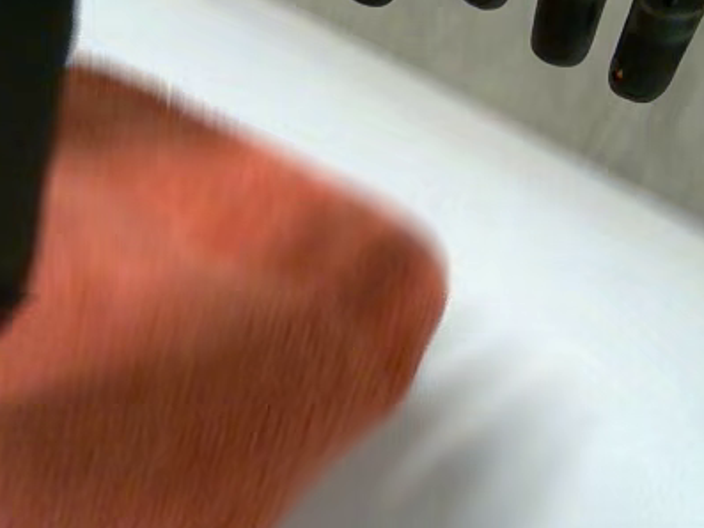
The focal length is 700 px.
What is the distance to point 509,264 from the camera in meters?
0.386

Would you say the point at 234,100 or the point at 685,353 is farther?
the point at 234,100

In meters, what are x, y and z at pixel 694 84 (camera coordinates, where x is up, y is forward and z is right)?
(0.159, 0.613, 0.302)

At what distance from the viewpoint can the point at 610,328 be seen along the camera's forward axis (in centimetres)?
36.1

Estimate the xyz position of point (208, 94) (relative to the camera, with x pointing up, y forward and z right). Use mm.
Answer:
(110, 453, -93)

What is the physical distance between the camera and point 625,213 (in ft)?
1.861

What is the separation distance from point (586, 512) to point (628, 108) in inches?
19.94

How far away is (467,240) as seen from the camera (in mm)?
395

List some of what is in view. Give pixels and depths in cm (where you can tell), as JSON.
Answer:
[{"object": "towel", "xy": [105, 458]}, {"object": "bare worktop", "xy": [637, 511], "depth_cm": 24.4}]

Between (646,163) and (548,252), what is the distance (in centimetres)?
28.9

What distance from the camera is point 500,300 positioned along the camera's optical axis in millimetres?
345

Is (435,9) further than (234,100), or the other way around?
(435,9)

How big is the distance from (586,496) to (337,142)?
0.284 meters

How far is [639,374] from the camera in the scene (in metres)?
0.330

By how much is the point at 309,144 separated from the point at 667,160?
0.375 meters

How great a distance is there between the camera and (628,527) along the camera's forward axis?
9.29 inches

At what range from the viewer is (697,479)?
0.899 ft

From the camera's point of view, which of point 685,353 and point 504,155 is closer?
point 685,353
